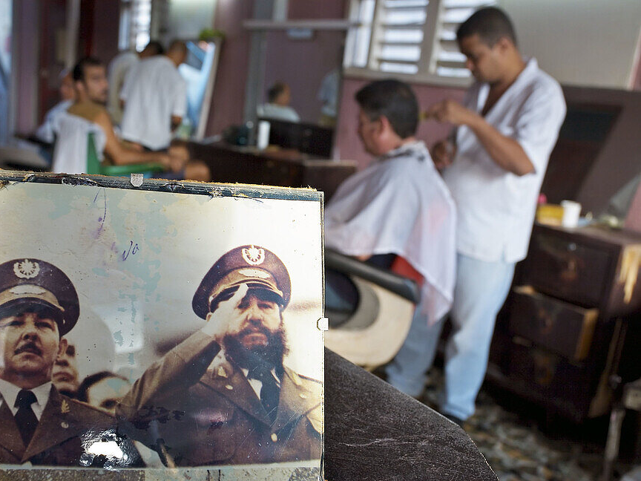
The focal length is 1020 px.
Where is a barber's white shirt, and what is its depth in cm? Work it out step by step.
Position in the image: (496, 186)
Opposite edges: (478, 257), (534, 60)
Apparent size = √((534 − 478)² + (257 − 60)²) = 205 px
Physical size ≈ 84.4 cm
Distance = focal length × physical size / apparent size = 1020 × 84.4 / 205 = 419.9 cm
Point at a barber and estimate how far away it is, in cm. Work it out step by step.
Position in the image: (491, 187)
Opposite edges: (464, 419), (507, 17)
Apparent size = √((507 − 464)² + (419 − 17)²) = 404 px
Physical size ≈ 166.6 cm
Distance = focal length × physical size / apparent size = 1020 × 166.6 / 404 = 420.6 cm
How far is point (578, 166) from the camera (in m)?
4.731
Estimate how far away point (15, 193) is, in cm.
173.6
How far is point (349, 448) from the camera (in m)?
1.892
